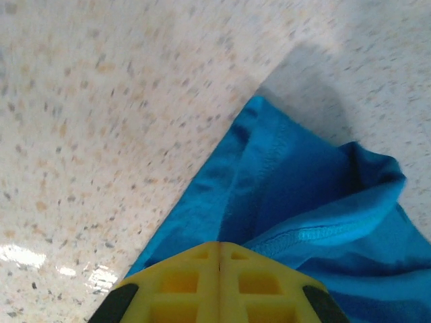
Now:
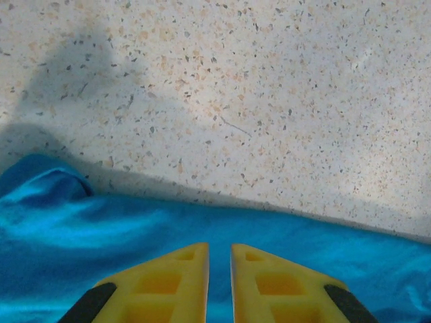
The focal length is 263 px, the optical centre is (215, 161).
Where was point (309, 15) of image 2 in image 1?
out of view
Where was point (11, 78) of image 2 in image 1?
[328, 43]
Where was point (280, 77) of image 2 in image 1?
out of view
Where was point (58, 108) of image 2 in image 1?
[341, 76]
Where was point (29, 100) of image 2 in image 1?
[330, 62]
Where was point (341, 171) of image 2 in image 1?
out of view
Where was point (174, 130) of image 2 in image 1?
[394, 123]
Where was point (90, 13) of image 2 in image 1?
[384, 16]
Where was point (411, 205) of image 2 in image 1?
out of view
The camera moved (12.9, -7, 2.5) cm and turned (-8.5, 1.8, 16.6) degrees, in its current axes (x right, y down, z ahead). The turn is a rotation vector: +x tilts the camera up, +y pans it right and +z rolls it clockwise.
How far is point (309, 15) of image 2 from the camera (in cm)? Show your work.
Match in image 1: out of view, so can't triangulate
Estimated depth: about 17.9 cm
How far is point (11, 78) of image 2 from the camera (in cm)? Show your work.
Match in image 1: (328, 43)
Lens distortion: small
Without the rotation = (328, 43) rotated by (8.5, -1.8, -16.6) degrees = (281, -35)
Parallax in x = 281 - 11 = 270 px
Pixels from centre = 281 - 215 = 66 px
Depth = (focal length * move right - pixels from centre * move ahead) / parallax = (263 * 12.9 - 66 * 2.5) / 270 = (3392.7 - 165) / 270 = 3227.7 / 270 = 12.0 cm
